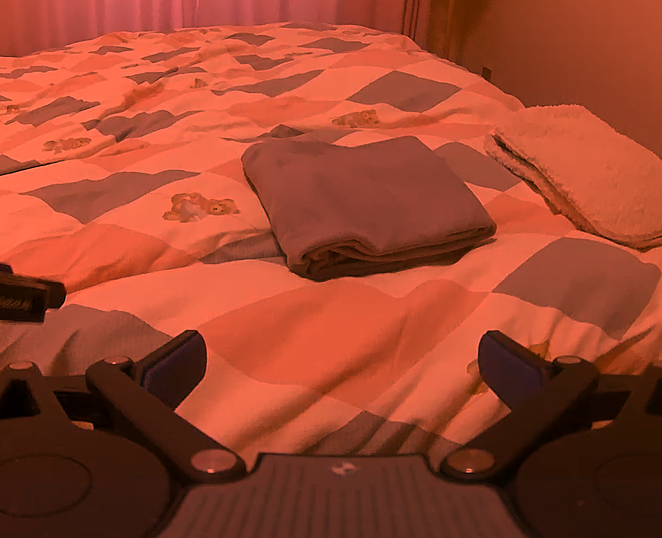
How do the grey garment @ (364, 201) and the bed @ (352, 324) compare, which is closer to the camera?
the bed
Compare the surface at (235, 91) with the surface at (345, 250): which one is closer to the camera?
the surface at (345, 250)
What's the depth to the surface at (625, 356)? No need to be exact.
13 in
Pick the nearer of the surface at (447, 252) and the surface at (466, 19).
the surface at (447, 252)
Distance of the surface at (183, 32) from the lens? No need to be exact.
46 in
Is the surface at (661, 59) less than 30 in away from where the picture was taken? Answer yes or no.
no
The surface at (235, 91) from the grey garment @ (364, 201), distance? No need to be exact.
20 in
